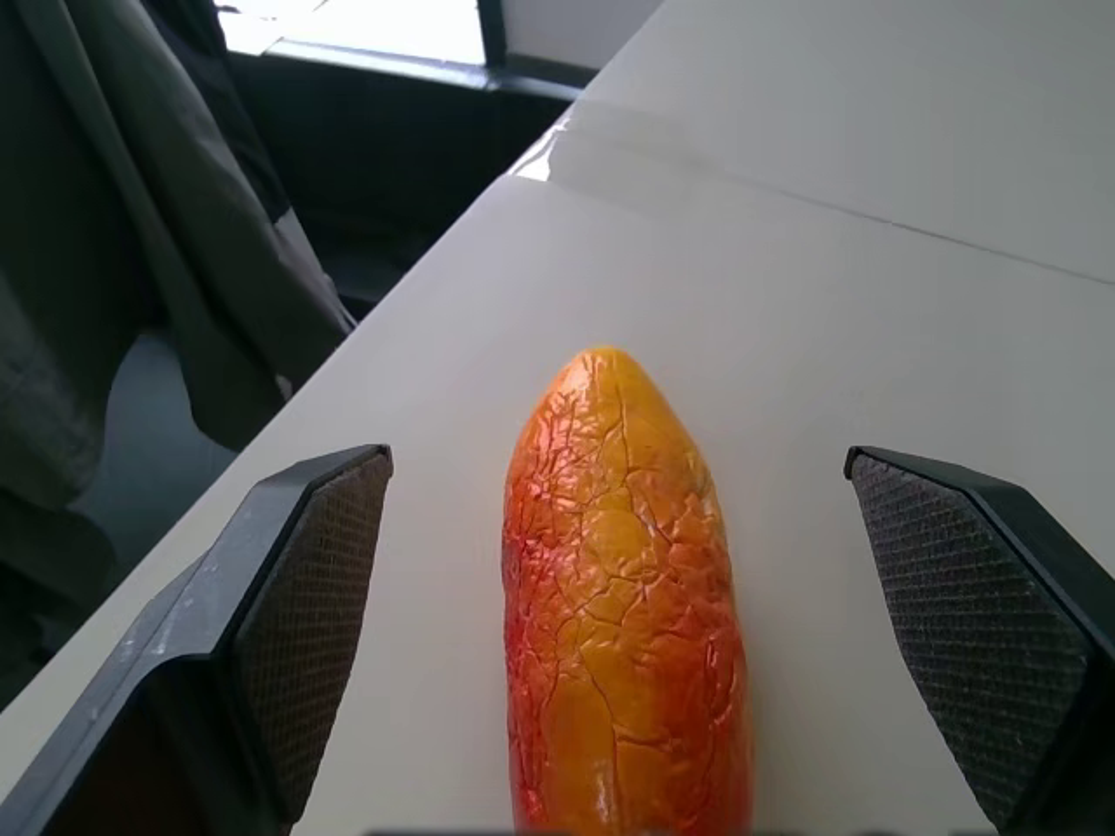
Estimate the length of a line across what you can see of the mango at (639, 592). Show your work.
Physical size ≈ 4.4 cm
Edge pixels: (504, 598), (732, 588)
Apparent size = √((732 − 504)² + (598 − 588)²) = 228 px
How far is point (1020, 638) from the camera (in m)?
0.066
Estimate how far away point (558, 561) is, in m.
0.127
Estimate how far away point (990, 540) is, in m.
0.071
